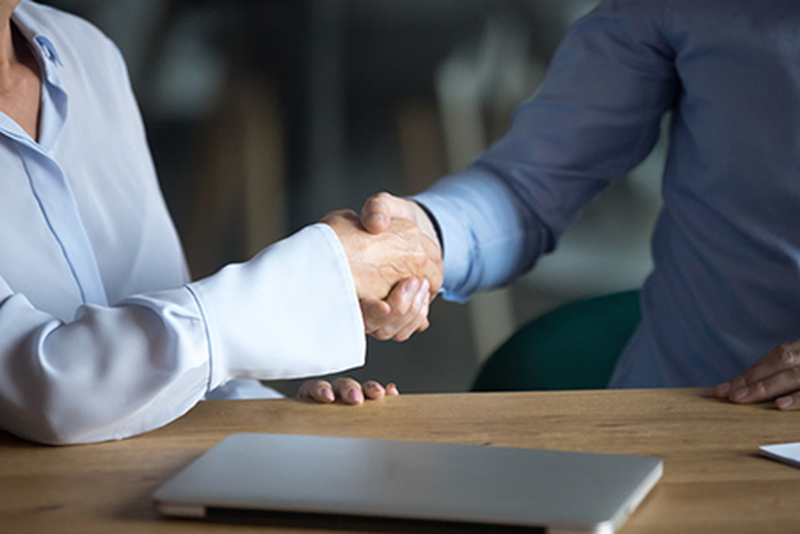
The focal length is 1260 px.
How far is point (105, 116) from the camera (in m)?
1.345
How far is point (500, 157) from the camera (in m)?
1.527
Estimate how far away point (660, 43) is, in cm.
141.7
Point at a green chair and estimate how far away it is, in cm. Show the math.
Location: (564, 347)
Edge pixels: (473, 388), (640, 312)
Size in the image = √((640 - 473)² + (388 - 312)²) = 183 px
Actual size ≈ 23.0 cm
Distance from the camera = focal length × actual size / size in the image = 1260 × 23.0 / 183 = 158.4 cm
